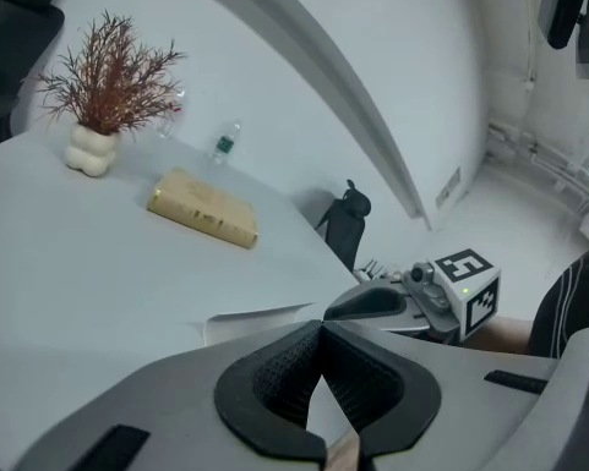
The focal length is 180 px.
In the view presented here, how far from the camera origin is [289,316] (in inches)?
11.45

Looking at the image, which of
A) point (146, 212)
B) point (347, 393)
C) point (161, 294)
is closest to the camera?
point (347, 393)

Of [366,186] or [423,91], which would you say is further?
[366,186]

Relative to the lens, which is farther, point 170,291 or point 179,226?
point 179,226

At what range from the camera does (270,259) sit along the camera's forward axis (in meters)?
0.427

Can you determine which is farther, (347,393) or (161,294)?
(161,294)

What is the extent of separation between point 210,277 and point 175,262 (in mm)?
55

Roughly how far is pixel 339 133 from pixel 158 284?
114.0cm

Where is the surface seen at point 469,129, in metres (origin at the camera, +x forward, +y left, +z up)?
(1.293, -1.844, 1.156)

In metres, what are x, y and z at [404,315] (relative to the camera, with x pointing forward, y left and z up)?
(0.162, -0.112, -0.084)

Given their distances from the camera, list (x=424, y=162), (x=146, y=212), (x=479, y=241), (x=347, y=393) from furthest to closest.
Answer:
(x=479, y=241) > (x=424, y=162) > (x=146, y=212) > (x=347, y=393)

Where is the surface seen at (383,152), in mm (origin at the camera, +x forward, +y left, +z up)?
(1228, -669, 638)

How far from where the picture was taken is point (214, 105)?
2.221ft

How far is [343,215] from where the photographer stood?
1.085 meters

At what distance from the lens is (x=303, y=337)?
0.090 meters

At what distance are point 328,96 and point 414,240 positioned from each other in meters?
2.396

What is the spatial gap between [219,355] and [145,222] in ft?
0.991

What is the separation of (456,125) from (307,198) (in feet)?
5.234

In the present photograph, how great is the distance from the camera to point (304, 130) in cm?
91.3

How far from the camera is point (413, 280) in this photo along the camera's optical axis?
0.631 feet

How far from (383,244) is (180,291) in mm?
2307

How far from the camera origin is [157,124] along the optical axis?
0.591 m

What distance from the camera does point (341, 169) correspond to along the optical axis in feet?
3.880
